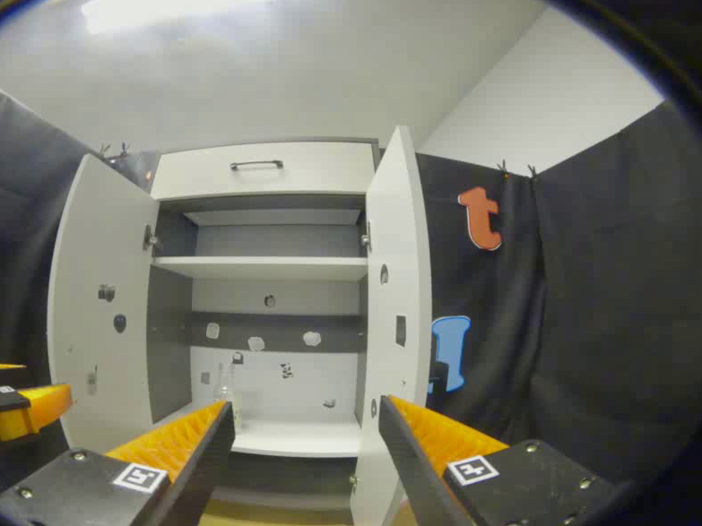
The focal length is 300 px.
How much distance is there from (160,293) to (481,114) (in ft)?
7.727

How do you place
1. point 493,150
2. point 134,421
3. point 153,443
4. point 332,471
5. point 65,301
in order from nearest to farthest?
point 153,443 → point 65,301 → point 134,421 → point 332,471 → point 493,150

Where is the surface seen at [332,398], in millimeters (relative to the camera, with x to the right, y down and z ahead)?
(-40, 434, 734)

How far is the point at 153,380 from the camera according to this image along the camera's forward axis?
47.1 cm

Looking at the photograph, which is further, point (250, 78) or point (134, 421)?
point (250, 78)

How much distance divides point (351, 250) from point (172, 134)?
2394mm

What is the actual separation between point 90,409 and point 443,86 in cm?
279.3

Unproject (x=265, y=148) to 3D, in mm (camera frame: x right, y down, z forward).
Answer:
(-183, -304, 594)

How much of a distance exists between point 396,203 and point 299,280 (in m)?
0.471

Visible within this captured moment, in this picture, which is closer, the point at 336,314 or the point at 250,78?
the point at 336,314

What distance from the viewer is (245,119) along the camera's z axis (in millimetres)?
2109

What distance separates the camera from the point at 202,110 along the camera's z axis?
185.3 centimetres

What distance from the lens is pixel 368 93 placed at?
1990 mm

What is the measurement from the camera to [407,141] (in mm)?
347

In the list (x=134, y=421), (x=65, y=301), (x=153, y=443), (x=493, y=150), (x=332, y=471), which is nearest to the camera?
(x=153, y=443)

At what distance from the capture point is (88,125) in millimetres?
1446

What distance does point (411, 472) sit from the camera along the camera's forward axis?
8.3cm

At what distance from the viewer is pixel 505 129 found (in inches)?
59.52

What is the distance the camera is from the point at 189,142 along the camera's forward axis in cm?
222.9

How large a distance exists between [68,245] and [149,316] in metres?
0.289

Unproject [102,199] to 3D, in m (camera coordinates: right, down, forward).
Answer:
(-0.389, -0.130, 0.325)

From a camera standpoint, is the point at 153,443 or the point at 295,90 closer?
the point at 153,443

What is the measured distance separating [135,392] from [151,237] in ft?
1.213
